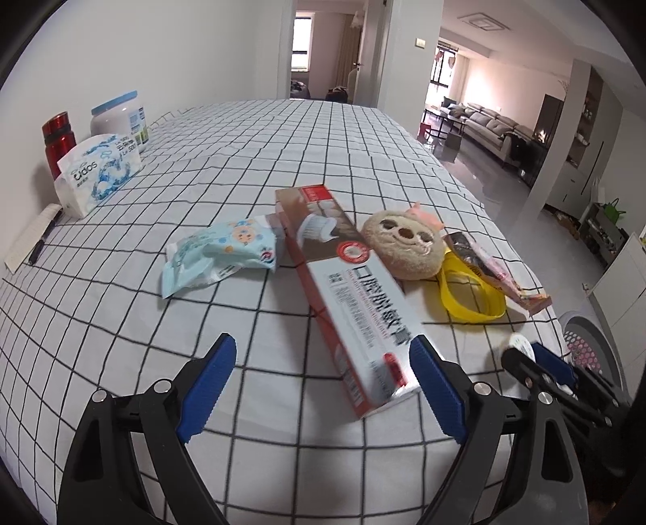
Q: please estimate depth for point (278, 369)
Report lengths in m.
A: About 0.151 m.
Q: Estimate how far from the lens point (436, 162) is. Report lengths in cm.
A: About 46.0 cm.
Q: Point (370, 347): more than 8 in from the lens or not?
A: No.
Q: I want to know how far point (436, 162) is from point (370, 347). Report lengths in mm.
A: About 482 mm.
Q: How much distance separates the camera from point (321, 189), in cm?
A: About 24.0 cm.
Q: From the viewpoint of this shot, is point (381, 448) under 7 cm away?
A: No.
